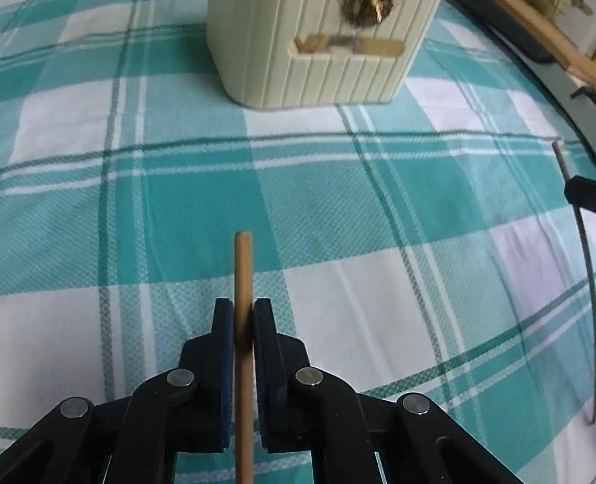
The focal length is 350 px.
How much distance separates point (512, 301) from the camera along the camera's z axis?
0.697ft

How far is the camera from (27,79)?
20.9 cm

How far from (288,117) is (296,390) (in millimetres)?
210

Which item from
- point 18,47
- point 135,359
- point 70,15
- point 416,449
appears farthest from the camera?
point 70,15

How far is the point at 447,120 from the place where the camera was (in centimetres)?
29.0

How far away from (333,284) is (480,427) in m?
0.131

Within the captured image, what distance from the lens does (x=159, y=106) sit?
0.722 feet

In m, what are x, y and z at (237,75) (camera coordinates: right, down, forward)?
(-0.039, -0.116, 0.218)

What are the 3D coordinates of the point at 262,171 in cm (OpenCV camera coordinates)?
(-2.2, -4.4, 21.2)

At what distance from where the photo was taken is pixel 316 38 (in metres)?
0.195

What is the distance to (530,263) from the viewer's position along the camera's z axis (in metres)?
0.234

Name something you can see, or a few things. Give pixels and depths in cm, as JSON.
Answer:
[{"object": "wooden chopstick", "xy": [243, 275], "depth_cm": 12.3}, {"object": "cream ribbed utensil holder", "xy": [315, 35], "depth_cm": 19.3}]

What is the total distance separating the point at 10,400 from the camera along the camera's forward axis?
0.114m

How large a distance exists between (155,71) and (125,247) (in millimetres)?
160

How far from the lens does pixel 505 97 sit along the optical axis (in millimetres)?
354

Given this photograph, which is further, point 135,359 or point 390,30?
point 390,30

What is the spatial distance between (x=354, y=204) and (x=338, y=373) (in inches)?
4.07

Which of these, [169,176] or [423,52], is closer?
[169,176]
